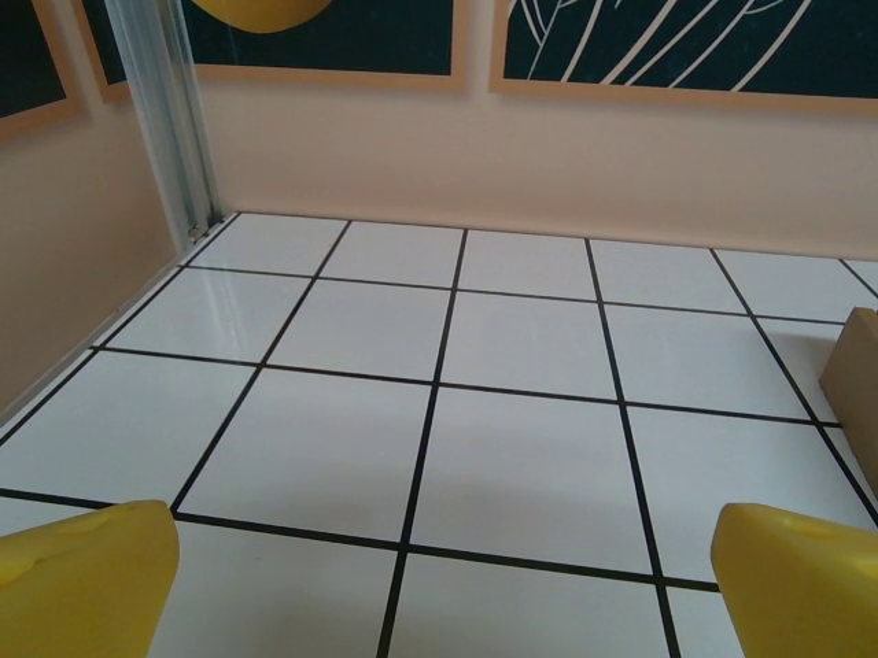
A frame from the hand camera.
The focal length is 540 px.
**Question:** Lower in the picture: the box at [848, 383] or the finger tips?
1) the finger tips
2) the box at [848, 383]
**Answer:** 1

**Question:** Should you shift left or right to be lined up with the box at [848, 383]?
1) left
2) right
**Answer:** 2

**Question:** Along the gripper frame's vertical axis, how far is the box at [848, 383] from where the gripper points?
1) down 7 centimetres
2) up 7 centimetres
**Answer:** 1

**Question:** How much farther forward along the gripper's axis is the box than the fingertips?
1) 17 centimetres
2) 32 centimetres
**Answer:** 1

